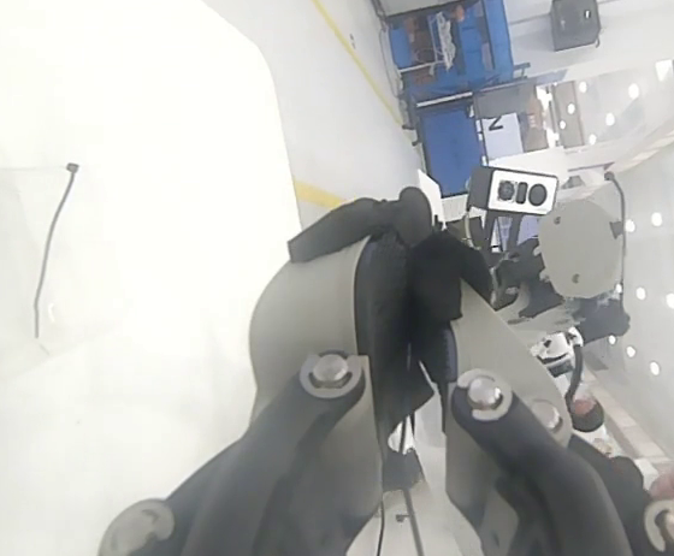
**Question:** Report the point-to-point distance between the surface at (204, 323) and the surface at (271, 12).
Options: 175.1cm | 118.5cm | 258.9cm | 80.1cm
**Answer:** 258.9cm

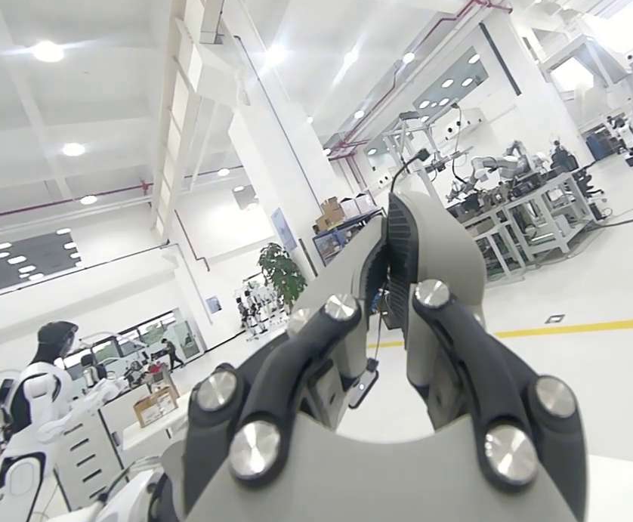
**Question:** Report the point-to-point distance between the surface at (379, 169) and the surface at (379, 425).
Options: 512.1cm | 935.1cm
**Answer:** 512.1cm

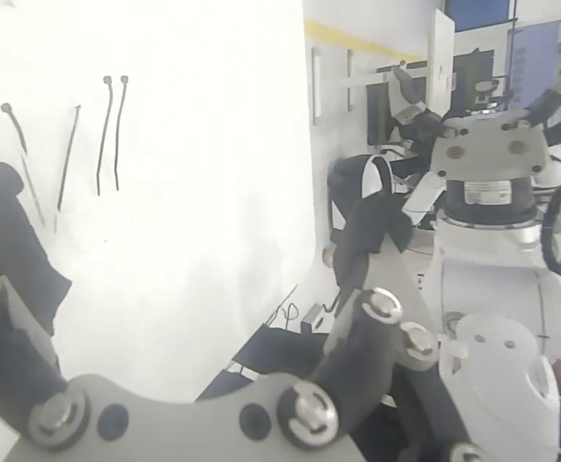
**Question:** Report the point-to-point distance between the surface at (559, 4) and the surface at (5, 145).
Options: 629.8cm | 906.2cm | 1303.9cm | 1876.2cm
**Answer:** 629.8cm

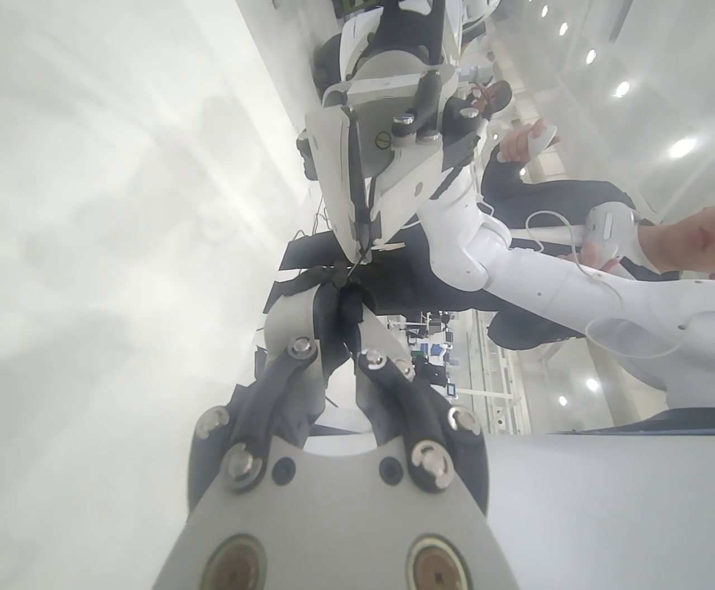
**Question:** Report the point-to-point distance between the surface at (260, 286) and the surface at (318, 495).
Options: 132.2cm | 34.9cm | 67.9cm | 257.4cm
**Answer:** 34.9cm

